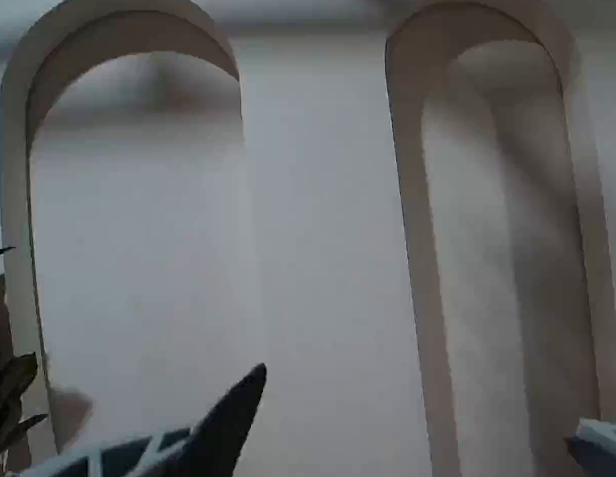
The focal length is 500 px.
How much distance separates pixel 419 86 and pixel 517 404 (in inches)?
51.64

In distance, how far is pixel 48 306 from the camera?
5.855ft

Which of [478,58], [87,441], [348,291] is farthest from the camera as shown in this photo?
[478,58]

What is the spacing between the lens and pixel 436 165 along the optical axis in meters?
1.869

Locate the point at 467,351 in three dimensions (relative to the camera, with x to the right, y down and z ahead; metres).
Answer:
(0.590, 0.428, 1.787)

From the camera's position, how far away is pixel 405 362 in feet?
5.243

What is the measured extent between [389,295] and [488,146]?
0.758 m

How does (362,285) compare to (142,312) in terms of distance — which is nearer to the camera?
(362,285)

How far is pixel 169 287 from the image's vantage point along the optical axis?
179.7cm

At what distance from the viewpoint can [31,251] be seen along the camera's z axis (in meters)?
1.796

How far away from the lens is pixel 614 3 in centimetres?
177.2

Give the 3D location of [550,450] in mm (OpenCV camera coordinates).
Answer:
(941, 844, 1745)

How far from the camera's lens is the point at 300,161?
1.666 metres

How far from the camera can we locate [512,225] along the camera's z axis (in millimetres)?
1846

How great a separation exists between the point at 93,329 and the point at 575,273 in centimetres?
182.6

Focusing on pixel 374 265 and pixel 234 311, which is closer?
pixel 374 265

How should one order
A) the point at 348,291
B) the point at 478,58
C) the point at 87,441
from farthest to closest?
1. the point at 478,58
2. the point at 87,441
3. the point at 348,291

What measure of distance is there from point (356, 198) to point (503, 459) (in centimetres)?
115.9

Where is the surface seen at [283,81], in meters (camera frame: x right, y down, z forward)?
(-0.091, -0.522, 1.693)

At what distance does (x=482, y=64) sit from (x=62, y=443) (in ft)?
6.960

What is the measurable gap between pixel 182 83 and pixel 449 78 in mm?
1002

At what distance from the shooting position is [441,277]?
181.8 cm

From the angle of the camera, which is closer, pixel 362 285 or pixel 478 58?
pixel 362 285
